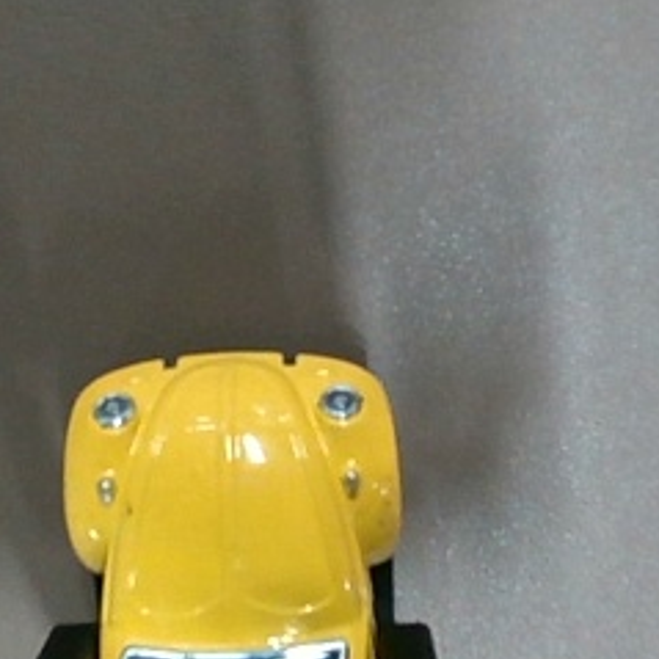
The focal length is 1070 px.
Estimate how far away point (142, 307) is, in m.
0.155
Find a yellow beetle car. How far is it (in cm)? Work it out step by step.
Location: (230, 486)
Edges: (100, 647), (373, 647)
Apparent size = 373 − 100 = 273 px
Actual size ≈ 3.3 cm
Distance = focal length × actual size / apparent size = 1070 × 3.3 / 273 = 12.9 cm
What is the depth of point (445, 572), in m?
0.164
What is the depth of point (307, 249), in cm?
15.3
